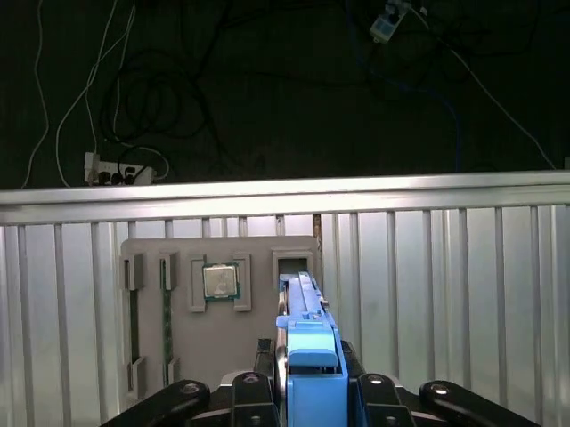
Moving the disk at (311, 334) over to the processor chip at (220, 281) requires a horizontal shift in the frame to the left.
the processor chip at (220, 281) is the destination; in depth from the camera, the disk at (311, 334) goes farther
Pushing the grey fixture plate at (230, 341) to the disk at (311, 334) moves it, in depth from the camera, closer
